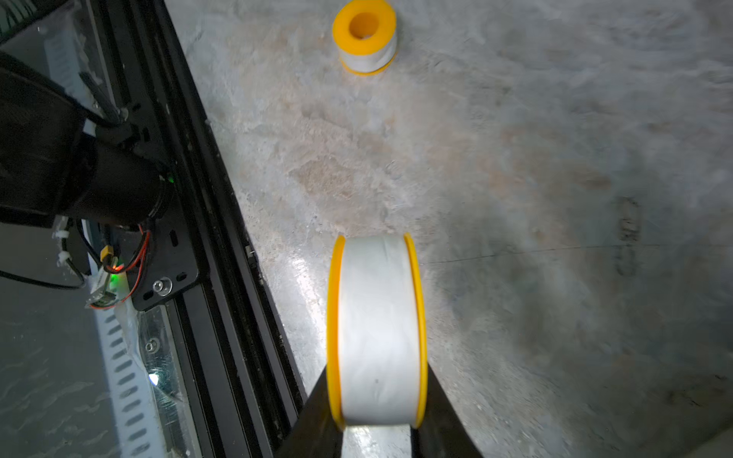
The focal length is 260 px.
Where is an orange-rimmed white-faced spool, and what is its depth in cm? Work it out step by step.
Location: (375, 313)
Opposite edges: (326, 333), (425, 330)
Size in pixels = sqrt((425 - 326)**2 + (333 - 330)**2) = 99 px
Physical size ~ 2.7 cm
Distance from the camera = focal length * physical size / size in pixels = 260 * 2.7 / 99 = 7.1 cm
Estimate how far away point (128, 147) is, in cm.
25.5
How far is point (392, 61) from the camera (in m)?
0.243
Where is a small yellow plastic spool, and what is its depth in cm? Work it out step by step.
Location: (365, 24)
Opposite edges: (333, 37), (396, 37)
Size in pixels = 396 - 333 = 63 px
Physical size ~ 5.6 cm
Distance from the camera = focal length * physical size / size in pixels = 260 * 5.6 / 63 = 23.1 cm
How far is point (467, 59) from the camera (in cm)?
23.2
